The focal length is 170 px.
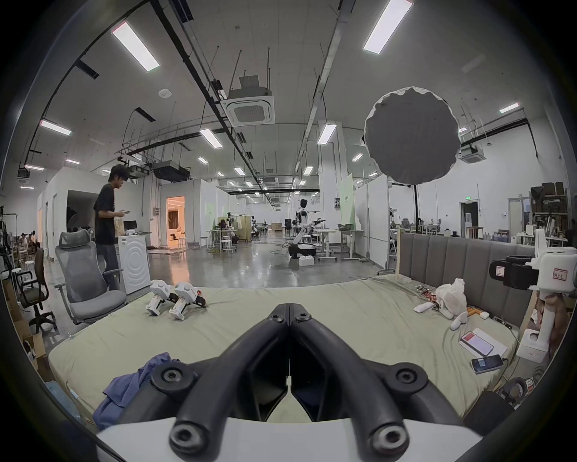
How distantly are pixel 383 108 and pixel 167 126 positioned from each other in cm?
746.4

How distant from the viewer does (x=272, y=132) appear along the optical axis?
6518 millimetres

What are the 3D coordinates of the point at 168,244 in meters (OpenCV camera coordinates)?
(-5.191, 0.548, 6.186)

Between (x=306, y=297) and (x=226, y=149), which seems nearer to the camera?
(x=306, y=297)

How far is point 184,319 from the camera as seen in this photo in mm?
691

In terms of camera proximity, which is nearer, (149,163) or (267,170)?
(149,163)

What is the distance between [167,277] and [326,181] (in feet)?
19.11

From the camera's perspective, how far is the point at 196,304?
2.736 feet

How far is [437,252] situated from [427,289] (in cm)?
24.7

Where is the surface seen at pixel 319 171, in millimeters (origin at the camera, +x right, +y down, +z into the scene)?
(1214, -2327, 6339)

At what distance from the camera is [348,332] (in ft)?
2.00

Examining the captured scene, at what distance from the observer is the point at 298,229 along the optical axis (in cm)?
467.8

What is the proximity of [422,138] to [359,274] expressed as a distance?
8.035ft

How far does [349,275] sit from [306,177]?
5.77m

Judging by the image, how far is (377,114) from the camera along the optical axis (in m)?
0.96

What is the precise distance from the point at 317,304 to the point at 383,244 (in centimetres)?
254.4

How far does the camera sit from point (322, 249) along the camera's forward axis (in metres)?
4.60

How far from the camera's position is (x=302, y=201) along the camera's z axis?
454.5cm

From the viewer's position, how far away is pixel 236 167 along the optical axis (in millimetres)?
7186

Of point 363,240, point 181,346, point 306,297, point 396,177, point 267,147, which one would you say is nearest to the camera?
point 181,346

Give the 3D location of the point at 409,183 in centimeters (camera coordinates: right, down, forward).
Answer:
(106.0, -42.6, 122.2)

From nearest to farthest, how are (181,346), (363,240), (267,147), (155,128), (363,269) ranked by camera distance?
(181,346), (363,269), (363,240), (155,128), (267,147)
